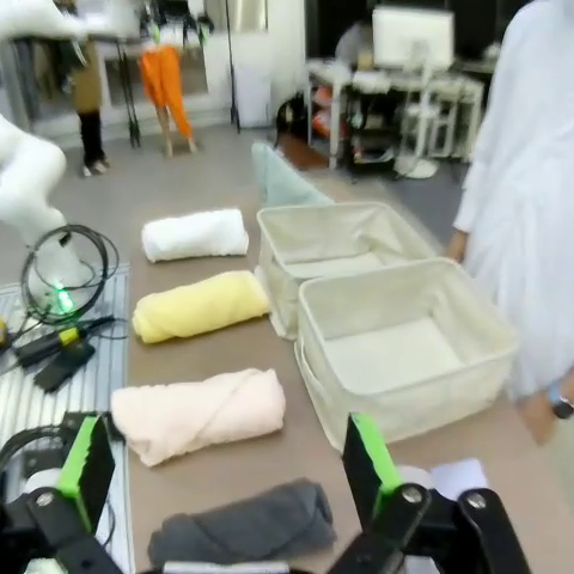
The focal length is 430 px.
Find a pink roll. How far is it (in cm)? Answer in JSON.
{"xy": [200, 411], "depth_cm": 54.8}
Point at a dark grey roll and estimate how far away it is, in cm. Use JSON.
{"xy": [243, 526], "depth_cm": 42.4}
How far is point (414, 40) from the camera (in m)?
2.608
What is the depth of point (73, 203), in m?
3.143
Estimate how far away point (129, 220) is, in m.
2.855
